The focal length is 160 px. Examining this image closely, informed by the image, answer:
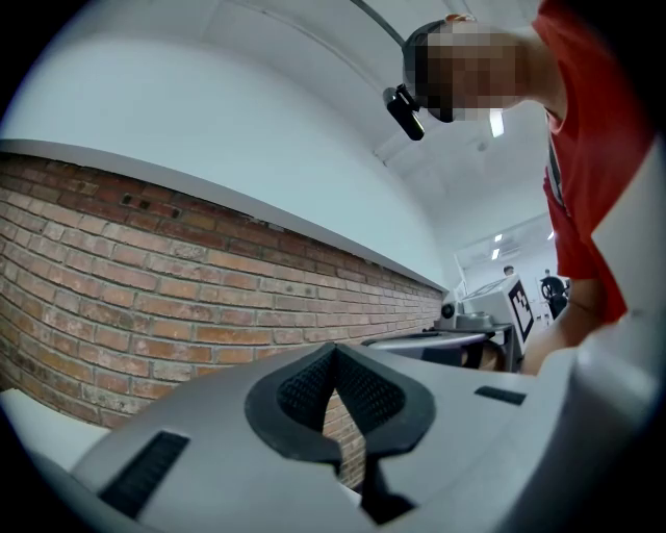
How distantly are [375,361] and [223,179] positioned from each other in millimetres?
556

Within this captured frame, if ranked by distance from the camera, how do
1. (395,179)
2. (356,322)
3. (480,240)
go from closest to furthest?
(356,322) → (395,179) → (480,240)

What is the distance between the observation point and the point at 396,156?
5.223ft

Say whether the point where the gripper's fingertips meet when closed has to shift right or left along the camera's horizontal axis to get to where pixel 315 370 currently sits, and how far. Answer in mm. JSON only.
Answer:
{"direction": "left", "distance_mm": 19}

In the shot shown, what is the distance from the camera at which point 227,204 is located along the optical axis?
17.70 inches

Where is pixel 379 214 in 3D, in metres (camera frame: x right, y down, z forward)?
(0.314, -0.353, 1.038)

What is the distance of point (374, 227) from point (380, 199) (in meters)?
0.41

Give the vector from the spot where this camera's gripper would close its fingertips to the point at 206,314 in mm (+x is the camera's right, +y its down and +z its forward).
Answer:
(-376, 89, 262)

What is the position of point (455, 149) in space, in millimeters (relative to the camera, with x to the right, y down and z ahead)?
(1758, -1694, 1627)

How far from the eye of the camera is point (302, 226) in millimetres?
600

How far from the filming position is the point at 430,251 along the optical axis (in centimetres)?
184.9

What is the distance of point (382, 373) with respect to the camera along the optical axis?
6.6cm

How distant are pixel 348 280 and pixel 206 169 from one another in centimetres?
75.1

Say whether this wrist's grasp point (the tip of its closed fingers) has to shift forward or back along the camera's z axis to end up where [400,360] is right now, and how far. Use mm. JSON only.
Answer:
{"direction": "back", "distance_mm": 37}

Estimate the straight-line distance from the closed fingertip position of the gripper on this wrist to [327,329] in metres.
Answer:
0.58

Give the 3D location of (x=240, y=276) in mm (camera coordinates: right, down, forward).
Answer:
(-308, 35, 476)

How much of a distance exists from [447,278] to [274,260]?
2.78m

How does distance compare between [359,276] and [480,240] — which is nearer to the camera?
[359,276]

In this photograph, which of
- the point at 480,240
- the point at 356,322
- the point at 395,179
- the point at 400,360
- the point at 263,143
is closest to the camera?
the point at 400,360

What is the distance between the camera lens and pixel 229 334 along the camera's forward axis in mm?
397

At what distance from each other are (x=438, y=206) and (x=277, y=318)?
323.5 cm

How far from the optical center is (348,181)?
0.89m

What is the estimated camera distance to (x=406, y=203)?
172.1 cm

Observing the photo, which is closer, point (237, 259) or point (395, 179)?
point (237, 259)

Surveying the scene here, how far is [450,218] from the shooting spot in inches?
94.32

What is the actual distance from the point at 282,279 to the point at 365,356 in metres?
0.54

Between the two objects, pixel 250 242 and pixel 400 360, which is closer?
pixel 400 360
